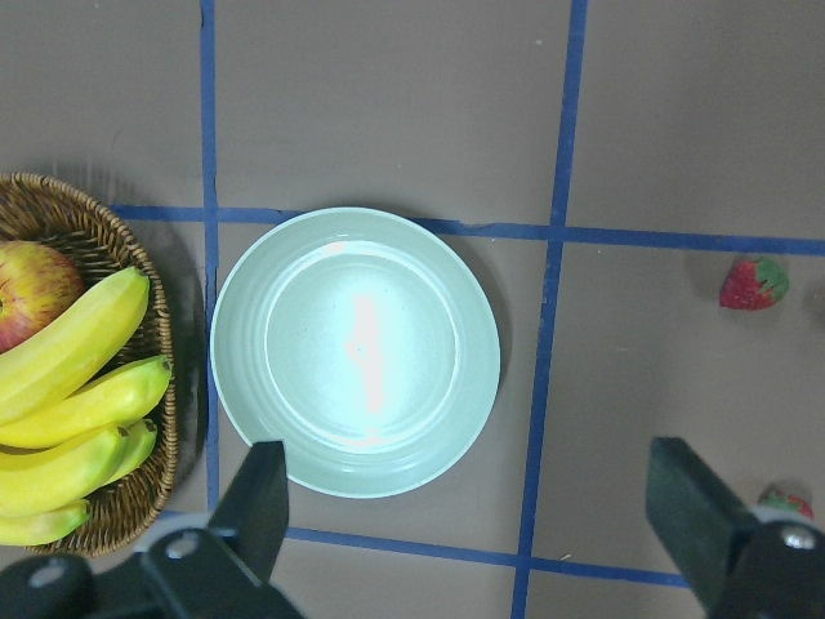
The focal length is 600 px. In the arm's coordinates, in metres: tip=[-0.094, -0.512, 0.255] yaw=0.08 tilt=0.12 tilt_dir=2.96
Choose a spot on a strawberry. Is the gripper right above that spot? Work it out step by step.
Strawberry: pixel (754, 284)
Where the gripper would land: (491, 305)
Gap right in the picture ≈ 0.153 m
Gap up in the picture ≈ 0.015 m
Picture right, in the arm's axes = (cos(yaw), sin(yaw)) = (cos(0.08), sin(0.08)) = (0.997, 0.080)
Picture up, in the arm's axes = (-sin(yaw), cos(yaw)) = (-0.080, 0.997)
Move = gap right × picture right + gap up × picture up = 0.153 × (0.997, 0.080) + 0.015 × (-0.080, 0.997) = (0.151, 0.027) m
Goal = tip + move = (-0.094, -0.512) + (0.151, 0.027) = (0.057, -0.485) m
Length of the move = √(0.151² + 0.027²) = 0.153 m
Lined up (within 0.02 m)? 0.153 ≥ 0.02, so no
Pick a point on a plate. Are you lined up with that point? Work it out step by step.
Plate: pixel (353, 341)
Where the gripper would land: (491, 305)
Gap right in the picture ≈ -0.095 m
Gap up in the picture ≈ -0.028 m
Picture right, in the arm's axes = (cos(yaw), sin(yaw)) = (cos(0.08), sin(0.08)) = (0.997, 0.080)
Picture up, in the arm's axes = (-sin(yaw), cos(yaw)) = (-0.080, 0.997)
Move = gap right × picture right + gap up × picture up = -0.095 × (0.997, 0.080) + (-0.028) × (-0.080, 0.997) = (-0.092, -0.036) m
Goal = tip + move = (-0.094, -0.512) + (-0.092, -0.036) = (-0.186, -0.548) m
Length of the move = √((-0.092)² + (-0.036)²) = 0.099 m
Lined up (within 0.02 m)? 0.099 ≥ 0.02, so no
